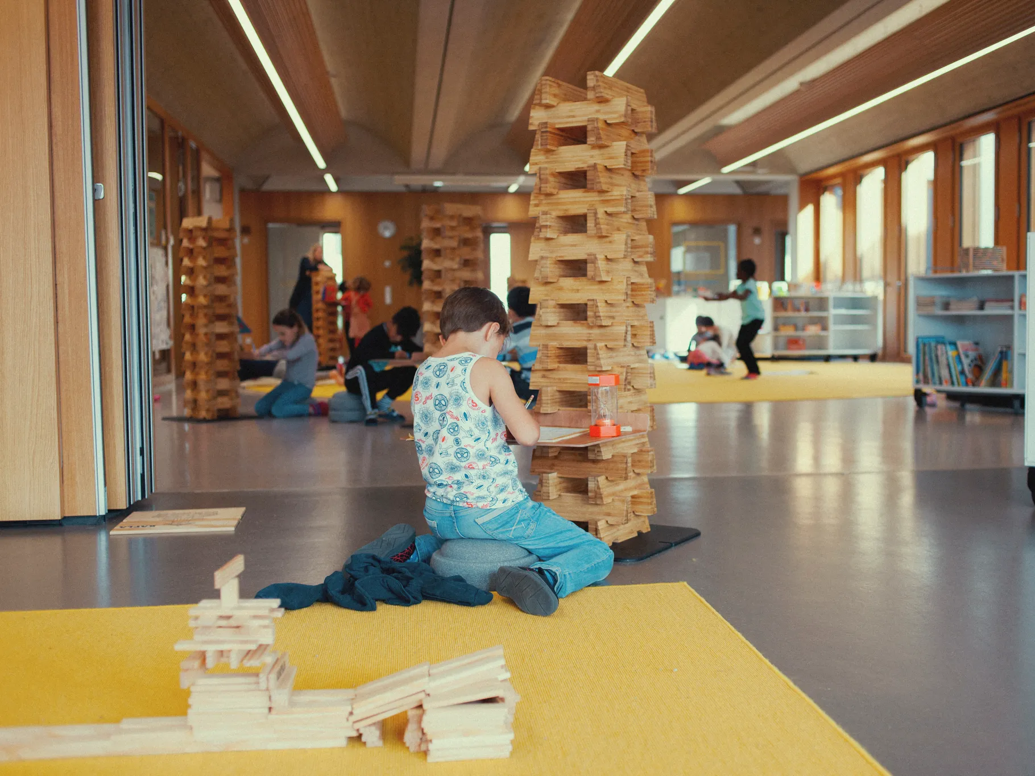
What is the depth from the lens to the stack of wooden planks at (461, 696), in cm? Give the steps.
Edge pixels: (461, 655), (461, 760)
Actual size parallel to the image plane ~ 22.5 cm
Apparent size = 760 - 655 = 105 px
Focal length ~ 990 px
Distance = focal length * actual size / apparent size = 990 * 22.5 / 105 = 212.1 cm
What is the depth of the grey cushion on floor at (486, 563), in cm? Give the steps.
Edge pixels: (430, 564), (537, 558)
Actual size parallel to the image plane ~ 36.9 cm
Apparent size = sqrt((537 - 430)**2 + (564 - 558)**2) = 107 px
Distance = focal length * actual size / apparent size = 990 * 36.9 / 107 = 341.4 cm
